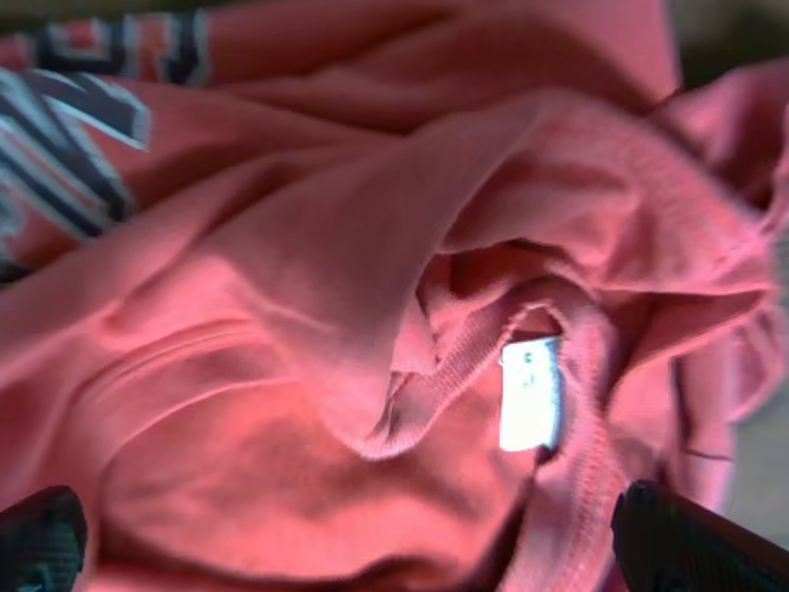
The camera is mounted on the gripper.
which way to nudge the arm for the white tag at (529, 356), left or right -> right
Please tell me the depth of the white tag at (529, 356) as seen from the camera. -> Roughly 0.152 metres.
